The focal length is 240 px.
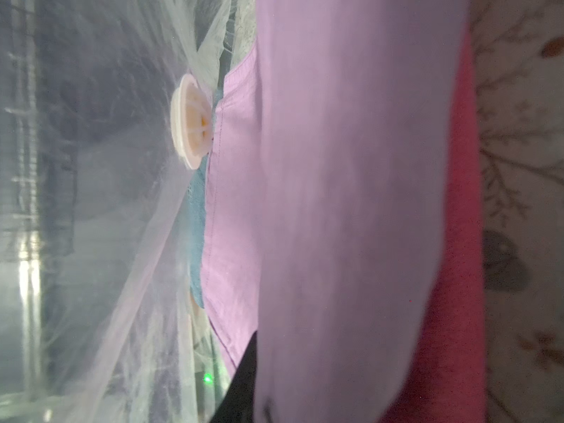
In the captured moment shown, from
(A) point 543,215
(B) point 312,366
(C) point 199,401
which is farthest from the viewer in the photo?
(C) point 199,401

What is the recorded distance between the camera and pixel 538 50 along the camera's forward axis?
0.066m

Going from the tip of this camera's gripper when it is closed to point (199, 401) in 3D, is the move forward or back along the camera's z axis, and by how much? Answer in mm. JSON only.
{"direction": "forward", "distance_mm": 301}

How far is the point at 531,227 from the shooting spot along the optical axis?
67 mm

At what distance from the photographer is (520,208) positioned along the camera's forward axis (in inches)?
2.70

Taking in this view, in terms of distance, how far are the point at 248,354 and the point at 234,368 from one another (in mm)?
25

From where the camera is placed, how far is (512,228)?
0.070m

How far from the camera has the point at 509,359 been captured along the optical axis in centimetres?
7.0

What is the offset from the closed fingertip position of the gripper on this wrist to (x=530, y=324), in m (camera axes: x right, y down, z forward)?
(0.068, -0.019, -0.030)

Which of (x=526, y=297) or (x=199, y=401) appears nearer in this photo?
(x=526, y=297)

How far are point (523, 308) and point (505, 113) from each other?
2.16 inches

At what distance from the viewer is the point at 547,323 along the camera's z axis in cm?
6.3

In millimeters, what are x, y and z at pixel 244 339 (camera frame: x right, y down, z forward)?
(-32, 101, 203)

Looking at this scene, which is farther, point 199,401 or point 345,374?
point 199,401

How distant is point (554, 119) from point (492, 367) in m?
0.071

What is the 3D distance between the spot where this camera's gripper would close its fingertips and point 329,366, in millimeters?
26

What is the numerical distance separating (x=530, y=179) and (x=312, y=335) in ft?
0.273

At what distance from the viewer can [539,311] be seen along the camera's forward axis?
0.065 metres

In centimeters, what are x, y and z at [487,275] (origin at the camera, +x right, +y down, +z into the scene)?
(6.7, 1.9, 7.6)

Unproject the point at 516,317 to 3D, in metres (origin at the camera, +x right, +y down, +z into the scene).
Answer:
(0.069, 0.029, 0.069)

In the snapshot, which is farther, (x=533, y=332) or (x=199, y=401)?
(x=199, y=401)

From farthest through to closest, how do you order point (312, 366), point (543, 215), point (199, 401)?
point (199, 401) → point (312, 366) → point (543, 215)

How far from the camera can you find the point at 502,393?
2.83 inches

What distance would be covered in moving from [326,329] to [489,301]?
54mm

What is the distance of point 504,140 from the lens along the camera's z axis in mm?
72

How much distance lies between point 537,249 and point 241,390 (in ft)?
0.310
